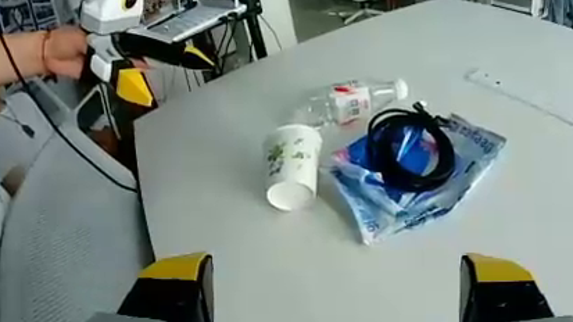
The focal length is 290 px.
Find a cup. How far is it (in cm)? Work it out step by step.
Location: (292, 150)
Edges: (292, 124), (292, 208)
Size in pixels = 208 - 124 = 84 px
Physical size ≈ 9.7 cm
Depth = focal length · physical size / size in pixels = 290 · 9.7 / 84 = 33.5 cm
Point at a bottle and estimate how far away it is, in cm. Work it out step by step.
Location: (347, 102)
Edges: (297, 112), (409, 90)
Size in pixels = √((409 - 297)² + (112 - 90)²) = 114 px
Physical size ≈ 17.3 cm
Depth = focal length · physical size / size in pixels = 290 · 17.3 / 114 = 44.0 cm
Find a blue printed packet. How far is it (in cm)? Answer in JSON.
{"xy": [385, 211], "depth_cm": 28.0}
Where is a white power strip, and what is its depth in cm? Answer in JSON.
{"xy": [519, 93], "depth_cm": 43.9}
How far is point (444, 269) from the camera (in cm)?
23.2
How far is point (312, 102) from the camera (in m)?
0.422
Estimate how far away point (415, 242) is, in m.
0.263
